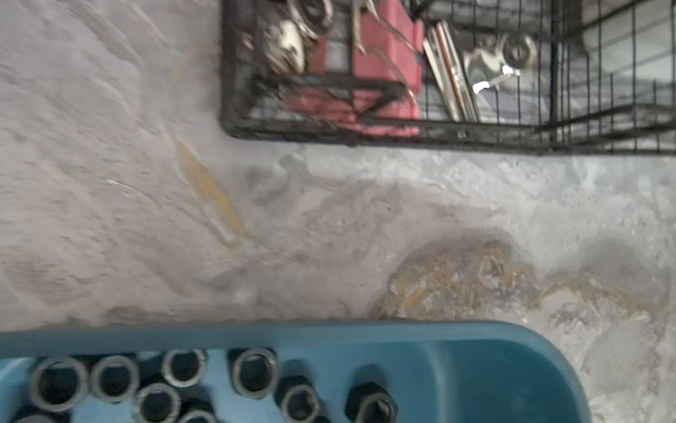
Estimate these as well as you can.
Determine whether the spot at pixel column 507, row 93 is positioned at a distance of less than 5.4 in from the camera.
No
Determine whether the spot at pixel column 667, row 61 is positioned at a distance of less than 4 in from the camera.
No
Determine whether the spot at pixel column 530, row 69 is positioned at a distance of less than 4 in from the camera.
No
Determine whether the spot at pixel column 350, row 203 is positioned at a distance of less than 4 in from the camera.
No
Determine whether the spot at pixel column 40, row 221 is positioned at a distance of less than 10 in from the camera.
Yes
